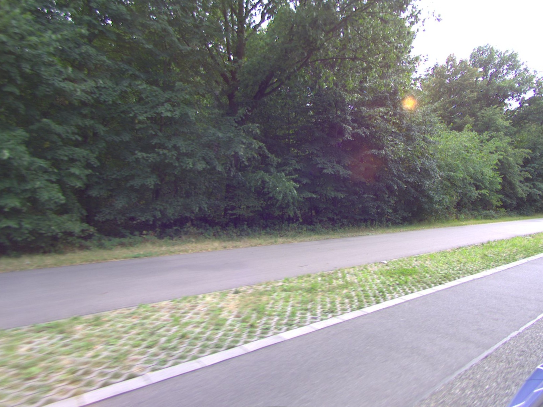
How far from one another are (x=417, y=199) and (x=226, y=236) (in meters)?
12.4

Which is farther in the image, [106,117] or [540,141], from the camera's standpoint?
[540,141]

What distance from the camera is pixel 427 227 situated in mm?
16711

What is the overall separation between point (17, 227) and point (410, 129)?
1698cm

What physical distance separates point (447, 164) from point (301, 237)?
1349 centimetres

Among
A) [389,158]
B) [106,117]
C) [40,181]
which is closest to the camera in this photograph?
[40,181]

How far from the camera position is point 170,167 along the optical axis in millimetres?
11738

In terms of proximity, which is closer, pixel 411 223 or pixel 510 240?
pixel 510 240

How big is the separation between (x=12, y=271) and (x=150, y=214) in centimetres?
453

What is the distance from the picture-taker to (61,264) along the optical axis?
730 centimetres

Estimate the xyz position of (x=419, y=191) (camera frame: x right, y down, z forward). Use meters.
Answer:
(8.58, -0.69, 19.37)

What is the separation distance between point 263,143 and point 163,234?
5.58m

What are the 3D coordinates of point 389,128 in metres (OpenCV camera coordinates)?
(5.83, -3.57, 16.56)

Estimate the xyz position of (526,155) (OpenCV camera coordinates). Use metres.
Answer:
(26.17, -4.71, 34.02)

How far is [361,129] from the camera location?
49.1 ft

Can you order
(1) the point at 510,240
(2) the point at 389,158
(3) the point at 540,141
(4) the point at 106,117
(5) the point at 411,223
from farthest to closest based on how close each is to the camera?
(3) the point at 540,141, (5) the point at 411,223, (2) the point at 389,158, (1) the point at 510,240, (4) the point at 106,117

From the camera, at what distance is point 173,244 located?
33.3 ft

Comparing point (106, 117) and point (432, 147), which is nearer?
point (106, 117)

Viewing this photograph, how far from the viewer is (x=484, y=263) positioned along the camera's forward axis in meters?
8.04

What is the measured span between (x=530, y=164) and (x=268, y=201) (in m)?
31.4

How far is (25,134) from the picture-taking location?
27.4ft

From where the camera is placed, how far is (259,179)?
15.1 metres

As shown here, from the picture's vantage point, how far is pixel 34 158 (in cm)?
780
